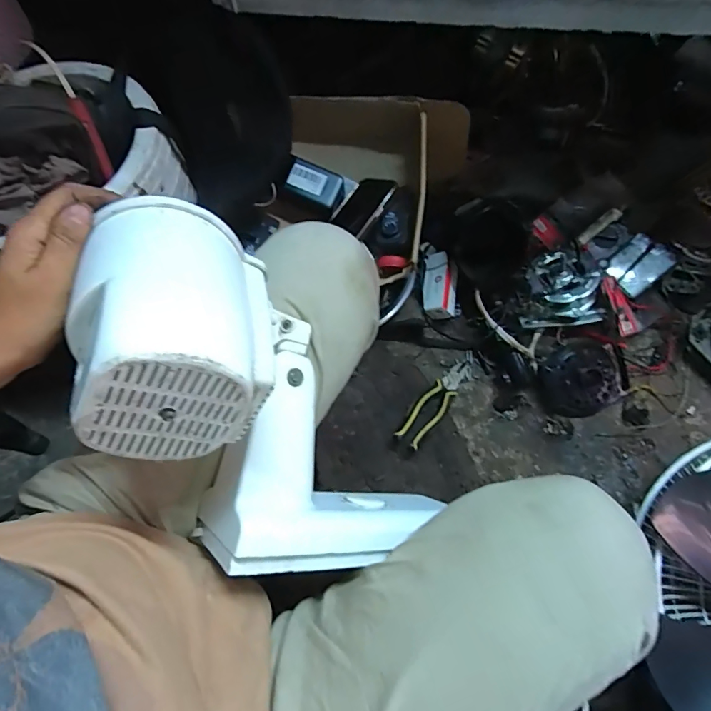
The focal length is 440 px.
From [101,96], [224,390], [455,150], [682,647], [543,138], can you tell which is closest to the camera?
[224,390]

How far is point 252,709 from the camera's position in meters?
0.309

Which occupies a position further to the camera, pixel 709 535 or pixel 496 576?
pixel 709 535

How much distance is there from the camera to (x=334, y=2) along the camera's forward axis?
1.824 feet

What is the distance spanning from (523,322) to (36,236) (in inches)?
27.06

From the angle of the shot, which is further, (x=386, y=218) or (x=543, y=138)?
(x=543, y=138)

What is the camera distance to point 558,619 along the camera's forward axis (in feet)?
0.877

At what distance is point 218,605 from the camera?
0.340 metres

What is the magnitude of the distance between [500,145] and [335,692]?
79.2 centimetres

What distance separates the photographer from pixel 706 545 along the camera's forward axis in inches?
21.07

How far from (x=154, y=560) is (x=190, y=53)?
2.064 ft

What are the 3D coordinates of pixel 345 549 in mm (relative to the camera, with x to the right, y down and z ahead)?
(-8, 157, 357)

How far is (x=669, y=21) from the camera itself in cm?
53.6

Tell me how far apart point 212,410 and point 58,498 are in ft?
0.759

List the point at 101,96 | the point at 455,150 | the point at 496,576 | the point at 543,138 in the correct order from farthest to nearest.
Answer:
the point at 543,138, the point at 455,150, the point at 101,96, the point at 496,576

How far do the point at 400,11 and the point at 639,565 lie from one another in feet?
2.097

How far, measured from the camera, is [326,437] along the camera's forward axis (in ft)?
2.298

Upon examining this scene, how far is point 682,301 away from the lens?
30.10 inches

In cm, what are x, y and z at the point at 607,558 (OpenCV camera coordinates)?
(15.7, 12.6, 27.5)

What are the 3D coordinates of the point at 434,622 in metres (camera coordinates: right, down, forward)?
(0.053, 0.178, 0.296)

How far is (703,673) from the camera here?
1.565 feet

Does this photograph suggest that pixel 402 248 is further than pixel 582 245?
No

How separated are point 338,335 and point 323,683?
0.882ft
